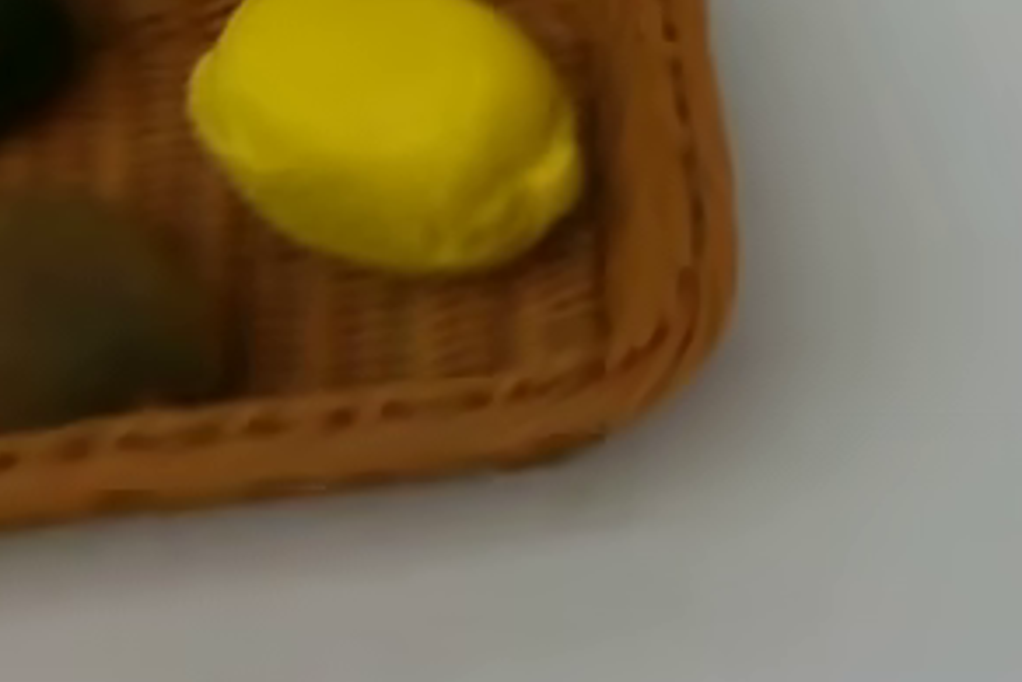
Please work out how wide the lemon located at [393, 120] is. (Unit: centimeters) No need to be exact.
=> About 8 centimeters
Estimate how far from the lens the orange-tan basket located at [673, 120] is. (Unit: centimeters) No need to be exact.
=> About 44 centimeters
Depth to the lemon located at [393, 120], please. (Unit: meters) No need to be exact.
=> About 0.44 meters
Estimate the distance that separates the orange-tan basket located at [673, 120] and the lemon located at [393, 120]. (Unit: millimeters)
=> About 58 millimeters
